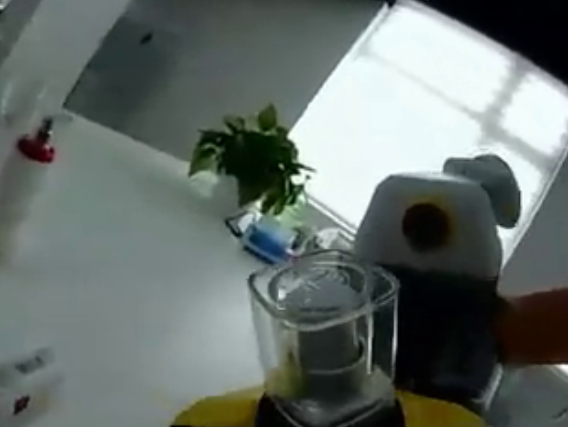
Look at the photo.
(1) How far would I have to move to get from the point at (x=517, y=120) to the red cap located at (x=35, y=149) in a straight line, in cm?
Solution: My estimate is 280.0 centimetres.
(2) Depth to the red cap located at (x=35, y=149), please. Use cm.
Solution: About 31.3 centimetres.
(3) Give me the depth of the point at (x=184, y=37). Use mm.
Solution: Its depth is about 3028 millimetres.
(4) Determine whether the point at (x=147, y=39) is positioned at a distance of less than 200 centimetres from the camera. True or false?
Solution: False.
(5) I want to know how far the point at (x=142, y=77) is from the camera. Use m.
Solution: Estimated at 3.090 metres.
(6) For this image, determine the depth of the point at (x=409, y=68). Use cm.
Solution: Close to 256.3 centimetres.
